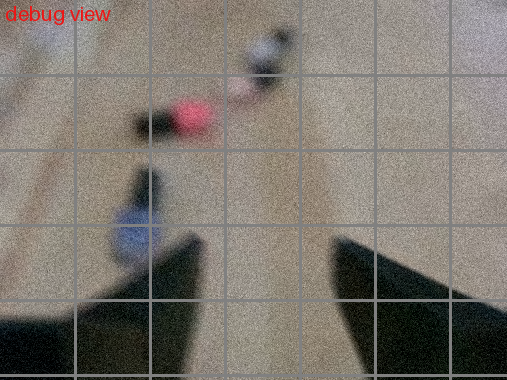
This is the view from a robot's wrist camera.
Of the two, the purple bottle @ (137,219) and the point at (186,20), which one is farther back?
point at (186,20)
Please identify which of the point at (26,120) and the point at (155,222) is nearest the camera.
point at (155,222)
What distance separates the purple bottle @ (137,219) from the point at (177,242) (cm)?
2.7
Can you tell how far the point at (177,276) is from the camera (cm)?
7.4
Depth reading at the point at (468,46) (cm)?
37.1
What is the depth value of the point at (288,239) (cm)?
21.0
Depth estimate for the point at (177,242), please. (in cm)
20.1
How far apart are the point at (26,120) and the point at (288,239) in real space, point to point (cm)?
21.4
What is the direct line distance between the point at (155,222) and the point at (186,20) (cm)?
25.1
